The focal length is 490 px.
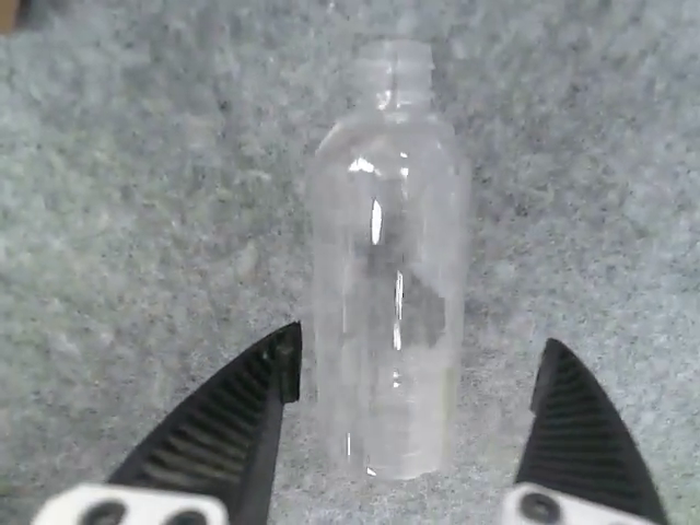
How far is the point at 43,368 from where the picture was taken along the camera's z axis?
15.0cm

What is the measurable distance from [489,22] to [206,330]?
123 mm

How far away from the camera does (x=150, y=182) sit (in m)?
0.139

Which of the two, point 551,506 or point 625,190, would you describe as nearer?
point 551,506

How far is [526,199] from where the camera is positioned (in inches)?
6.14

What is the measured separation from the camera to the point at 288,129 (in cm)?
14.0

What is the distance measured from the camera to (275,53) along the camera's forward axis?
13.3 centimetres

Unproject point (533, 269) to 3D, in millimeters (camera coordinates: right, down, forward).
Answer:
(57, 2, 164)

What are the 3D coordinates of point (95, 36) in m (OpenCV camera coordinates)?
(-0.068, -0.058, 0.127)

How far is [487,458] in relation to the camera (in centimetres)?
18.5

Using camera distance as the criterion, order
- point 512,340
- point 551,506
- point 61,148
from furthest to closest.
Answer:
point 512,340 → point 61,148 → point 551,506

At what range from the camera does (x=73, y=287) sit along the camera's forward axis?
0.144m

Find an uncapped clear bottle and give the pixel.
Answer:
(388, 296)

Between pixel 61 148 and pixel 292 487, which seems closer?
pixel 61 148

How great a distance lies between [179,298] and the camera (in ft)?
0.492

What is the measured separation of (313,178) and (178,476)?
89 millimetres

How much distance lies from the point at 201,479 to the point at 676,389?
0.182 metres

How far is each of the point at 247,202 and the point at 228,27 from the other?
0.152 feet
